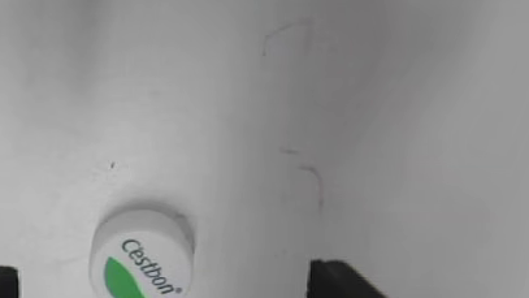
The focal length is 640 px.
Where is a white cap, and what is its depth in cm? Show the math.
Pixel: (142, 250)
Edges: (91, 262), (193, 262)
Apparent span = 193 − 91 = 102 px
Actual span ≈ 2.9 cm
Distance from the camera = focal length × actual span / apparent span = 640 × 2.9 / 102 = 18.2 cm
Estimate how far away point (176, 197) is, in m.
0.189
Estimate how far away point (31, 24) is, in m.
0.170
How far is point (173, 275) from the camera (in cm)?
18.2
